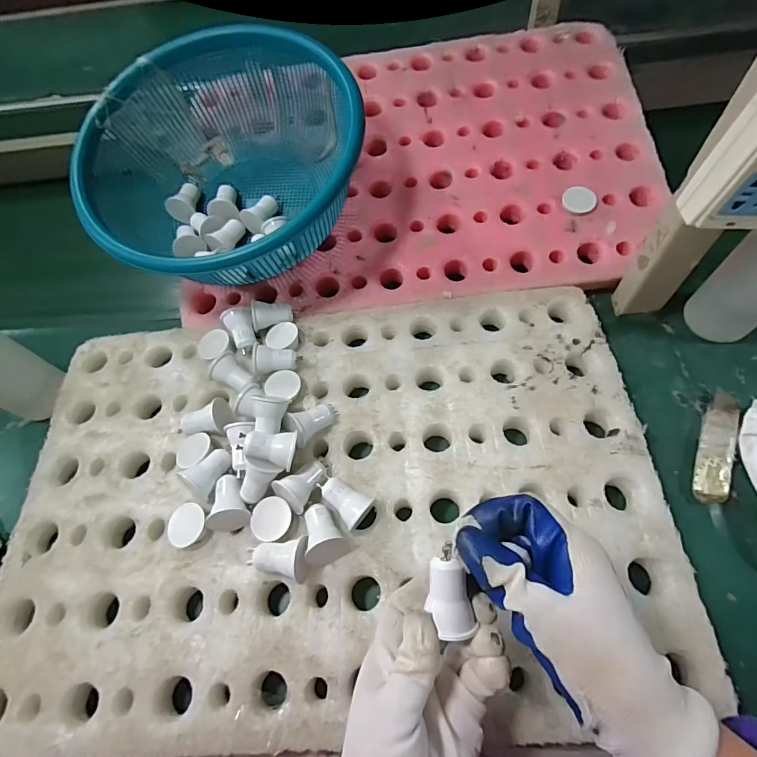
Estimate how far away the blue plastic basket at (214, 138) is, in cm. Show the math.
Endpoints: (71, 152), (361, 151)
True span ~ 30.9 cm
Apparent span = sqrt((361 - 71)**2 + (152 - 151)**2) = 290 px
Focal length ~ 430 px
Distance from the camera = focal length * true span / apparent span = 430 * 30.9 / 290 = 45.8 cm
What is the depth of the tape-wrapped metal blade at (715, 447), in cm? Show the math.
Endpoints: (725, 392), (708, 504)
True span ~ 10.2 cm
Apparent span = sqrt((725 - 708)**2 + (504 - 392)**2) = 113 px
Distance from the camera = focal length * true span / apparent span = 430 * 10.2 / 113 = 38.8 cm
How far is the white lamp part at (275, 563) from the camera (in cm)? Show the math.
Endpoints: (249, 563), (306, 563)
True span ~ 4.5 cm
Apparent span = 306 - 249 = 57 px
Distance from the camera = focal length * true span / apparent span = 430 * 4.5 / 57 = 33.9 cm
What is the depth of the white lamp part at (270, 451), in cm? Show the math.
Endpoints: (243, 450), (296, 450)
True span ~ 4.4 cm
Apparent span = 296 - 243 = 53 px
Distance from the camera = focal length * true span / apparent span = 430 * 4.4 / 53 = 35.7 cm
